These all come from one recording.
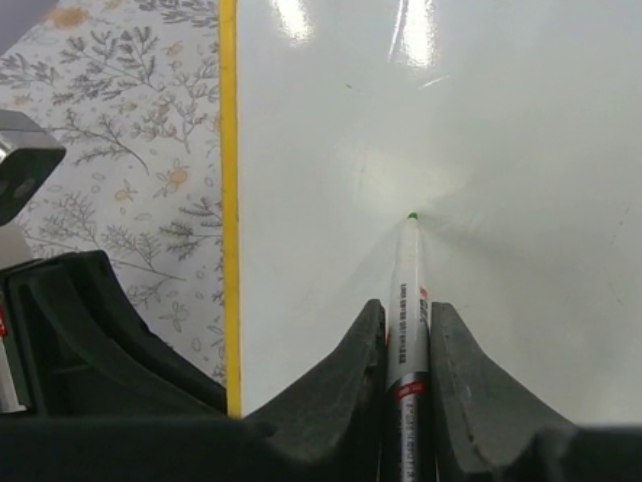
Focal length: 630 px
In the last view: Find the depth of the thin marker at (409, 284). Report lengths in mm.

136 mm.

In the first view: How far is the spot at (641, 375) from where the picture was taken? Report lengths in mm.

186 mm.

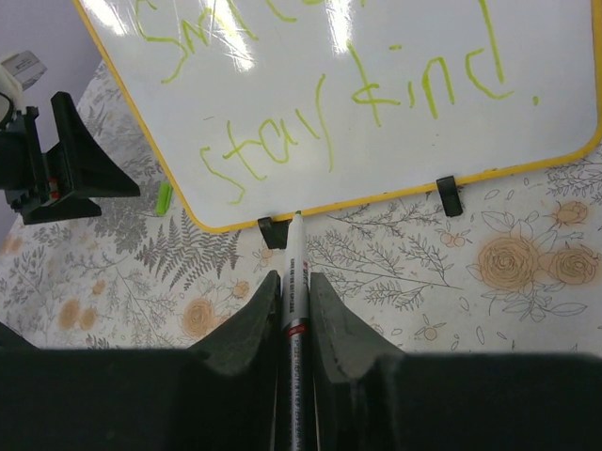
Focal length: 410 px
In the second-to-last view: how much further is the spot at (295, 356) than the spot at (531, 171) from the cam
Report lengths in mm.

60 mm.

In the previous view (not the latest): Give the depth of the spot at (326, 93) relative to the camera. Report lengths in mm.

196 mm.

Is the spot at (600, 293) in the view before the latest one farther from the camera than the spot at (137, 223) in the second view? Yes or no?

No.

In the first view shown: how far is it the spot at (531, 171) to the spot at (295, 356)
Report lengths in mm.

112 mm.

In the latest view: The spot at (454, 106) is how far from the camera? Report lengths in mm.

281 mm.

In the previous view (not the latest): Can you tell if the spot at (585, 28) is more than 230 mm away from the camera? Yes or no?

No.

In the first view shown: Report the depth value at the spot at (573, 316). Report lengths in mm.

189 mm.

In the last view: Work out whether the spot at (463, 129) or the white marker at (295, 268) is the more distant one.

The spot at (463, 129).

